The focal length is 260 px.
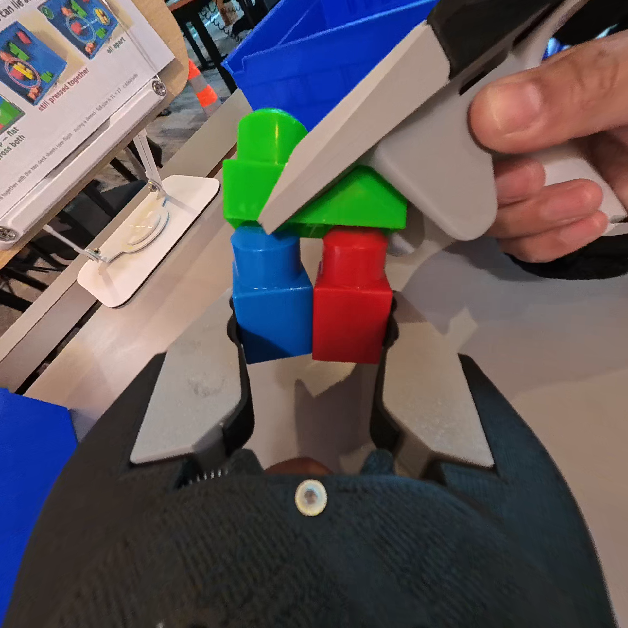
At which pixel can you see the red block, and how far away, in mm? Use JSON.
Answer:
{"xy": [350, 299], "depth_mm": 102}

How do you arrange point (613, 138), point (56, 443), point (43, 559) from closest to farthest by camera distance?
1. point (43, 559)
2. point (613, 138)
3. point (56, 443)

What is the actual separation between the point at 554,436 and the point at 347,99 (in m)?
0.17

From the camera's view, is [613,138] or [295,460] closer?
[613,138]

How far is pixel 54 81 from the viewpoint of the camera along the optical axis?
21.9 cm

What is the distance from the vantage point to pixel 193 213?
0.36m

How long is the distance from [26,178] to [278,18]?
0.33 metres

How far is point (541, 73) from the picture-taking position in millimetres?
76

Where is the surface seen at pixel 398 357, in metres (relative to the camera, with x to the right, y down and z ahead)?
(0.028, 0.014, 0.088)

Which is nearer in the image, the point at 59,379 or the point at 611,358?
the point at 611,358

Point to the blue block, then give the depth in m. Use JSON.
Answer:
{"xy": [271, 295], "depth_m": 0.101}

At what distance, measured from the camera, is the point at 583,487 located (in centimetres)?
11.8

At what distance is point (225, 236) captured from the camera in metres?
0.31

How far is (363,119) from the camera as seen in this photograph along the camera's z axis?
72 mm

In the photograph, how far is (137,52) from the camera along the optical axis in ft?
0.82

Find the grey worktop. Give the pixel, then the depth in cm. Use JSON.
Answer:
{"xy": [509, 340], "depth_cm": 15.6}

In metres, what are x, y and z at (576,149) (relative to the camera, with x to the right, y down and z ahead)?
(0.103, -0.065, 0.104)

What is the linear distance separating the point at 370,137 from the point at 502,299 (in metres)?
0.15

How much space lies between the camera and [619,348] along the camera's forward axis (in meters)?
0.14
